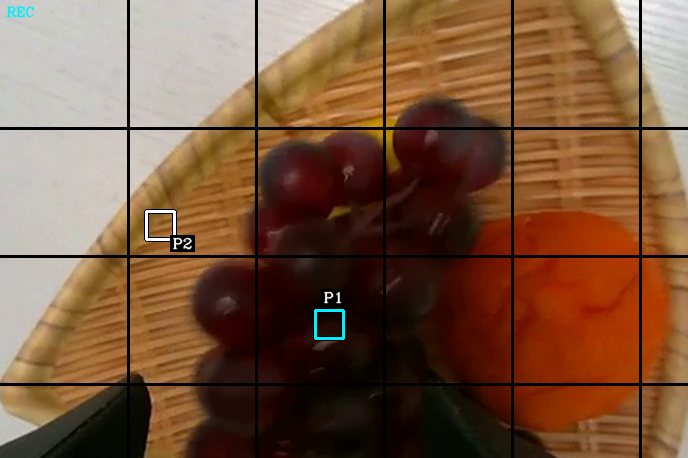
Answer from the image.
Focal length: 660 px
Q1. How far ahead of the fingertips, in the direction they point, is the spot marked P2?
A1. The forward offset of the spot marked P2 from the gripper's fingertips along the approach axis is 8.4 cm.

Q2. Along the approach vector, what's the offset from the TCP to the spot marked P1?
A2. The approach depth from the fingertips to the spot marked P1 is about 1.2 cm.

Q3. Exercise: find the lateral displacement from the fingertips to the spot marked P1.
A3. The horizontal offset in the image from the tool tip to the spot marked P1 is 1.0 cm to the right.

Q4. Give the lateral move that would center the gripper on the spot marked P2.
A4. In the left-right direction, the spot marked P2 is displaced from the claw by 4.6 cm to the left.

